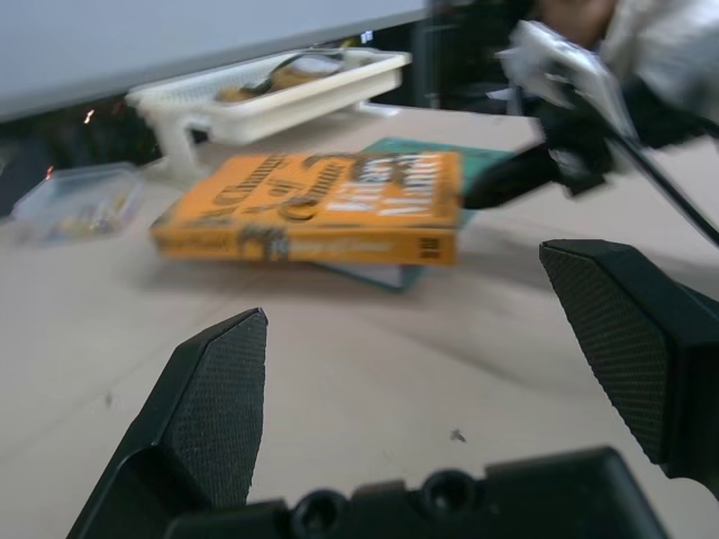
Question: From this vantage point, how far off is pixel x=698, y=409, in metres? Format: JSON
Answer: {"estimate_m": 0.063}

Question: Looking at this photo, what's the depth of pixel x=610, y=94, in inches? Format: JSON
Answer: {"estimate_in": 9.6}

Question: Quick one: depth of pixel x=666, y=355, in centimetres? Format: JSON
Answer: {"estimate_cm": 6.3}

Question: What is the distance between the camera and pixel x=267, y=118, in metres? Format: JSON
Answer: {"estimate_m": 0.538}

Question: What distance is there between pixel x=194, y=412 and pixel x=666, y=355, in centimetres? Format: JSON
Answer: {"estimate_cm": 7.1}

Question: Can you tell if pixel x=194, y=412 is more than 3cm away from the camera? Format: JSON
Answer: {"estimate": true}

